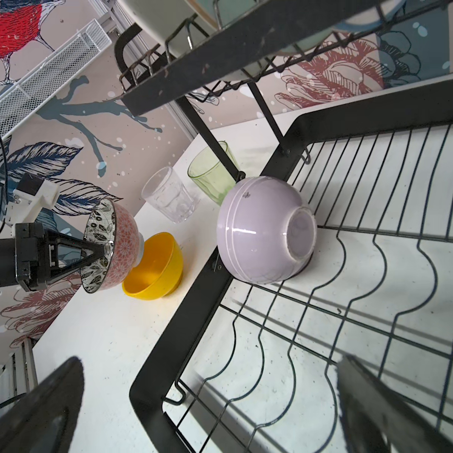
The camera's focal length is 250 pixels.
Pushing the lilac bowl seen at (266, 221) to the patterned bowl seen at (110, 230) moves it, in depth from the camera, farther
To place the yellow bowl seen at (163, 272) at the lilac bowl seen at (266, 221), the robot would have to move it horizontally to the right in the image.
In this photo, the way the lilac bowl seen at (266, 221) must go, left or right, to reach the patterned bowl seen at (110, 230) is left.
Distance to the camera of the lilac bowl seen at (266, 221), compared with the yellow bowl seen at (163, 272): closer.
